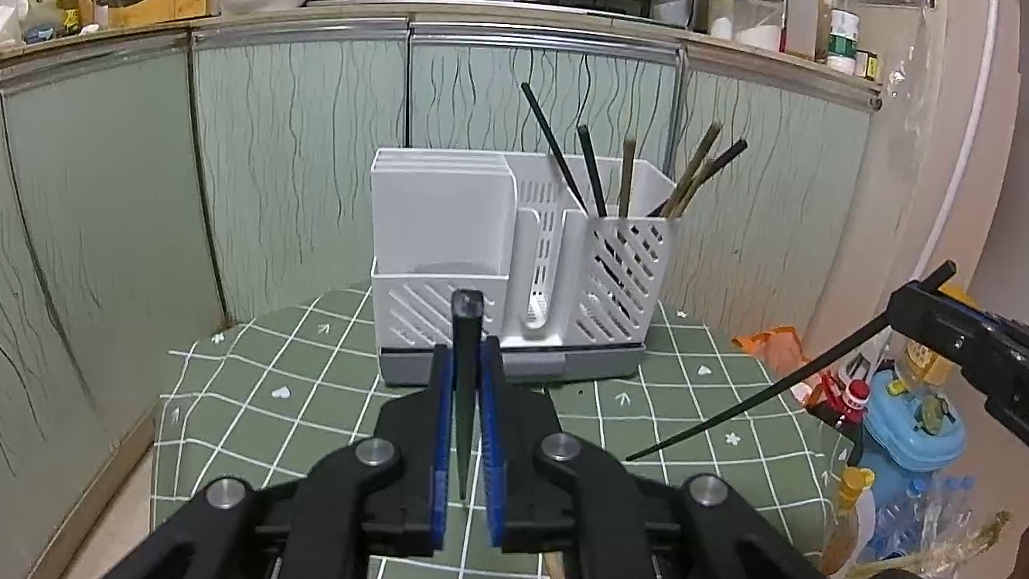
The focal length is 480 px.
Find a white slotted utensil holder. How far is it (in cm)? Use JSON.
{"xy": [514, 263], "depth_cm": 35.8}
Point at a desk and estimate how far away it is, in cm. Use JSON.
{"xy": [304, 394], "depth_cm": 37.3}
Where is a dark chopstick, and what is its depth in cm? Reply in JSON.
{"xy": [464, 349], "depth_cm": 11.0}
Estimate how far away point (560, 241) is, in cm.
35.0
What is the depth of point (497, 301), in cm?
36.6
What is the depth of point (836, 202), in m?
0.71
